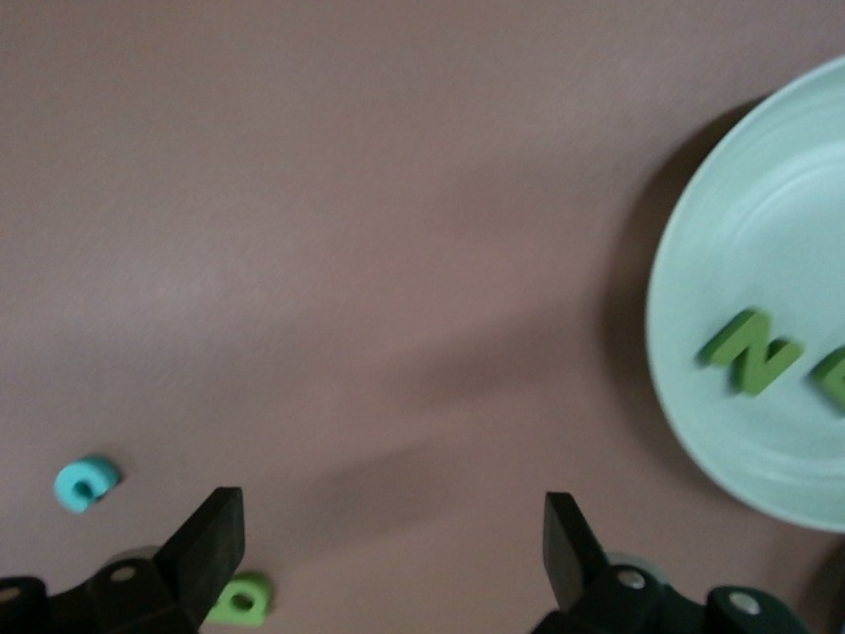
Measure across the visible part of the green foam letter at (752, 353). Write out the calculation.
True span ~ 3.2 cm
Edges: (726, 326), (776, 377)
Span in the image = sqrt((776 - 726)**2 + (377 - 326)**2) = 71 px
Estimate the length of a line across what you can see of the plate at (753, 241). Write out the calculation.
True span ~ 15.7 cm
Edges: (745, 118), (745, 501)
Span in the image = 501 - 118 = 383 px
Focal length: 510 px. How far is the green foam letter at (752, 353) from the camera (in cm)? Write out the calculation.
Depth = focal length * true span / span in the image = 510 * 3.2 / 71 = 23.0 cm
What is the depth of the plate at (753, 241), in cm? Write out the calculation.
Depth = focal length * true span / span in the image = 510 * 15.7 / 383 = 20.9 cm
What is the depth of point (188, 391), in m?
0.242
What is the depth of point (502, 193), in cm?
22.4
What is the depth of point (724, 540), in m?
0.251
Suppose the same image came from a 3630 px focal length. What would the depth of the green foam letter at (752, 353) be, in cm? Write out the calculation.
Depth = focal length * true span / span in the image = 3630 * 3.2 / 71 = 163.6 cm
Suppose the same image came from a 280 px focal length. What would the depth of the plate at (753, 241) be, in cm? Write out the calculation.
Depth = focal length * true span / span in the image = 280 * 15.7 / 383 = 11.5 cm
